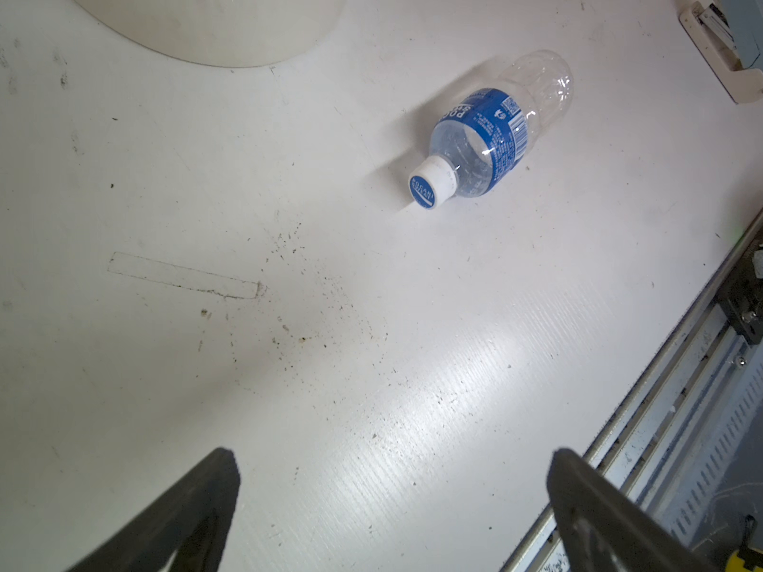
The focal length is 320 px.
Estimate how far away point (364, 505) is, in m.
0.217
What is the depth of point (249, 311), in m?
0.213
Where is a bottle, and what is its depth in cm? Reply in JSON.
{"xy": [486, 134], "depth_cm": 22.0}
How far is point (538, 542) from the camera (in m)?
0.252
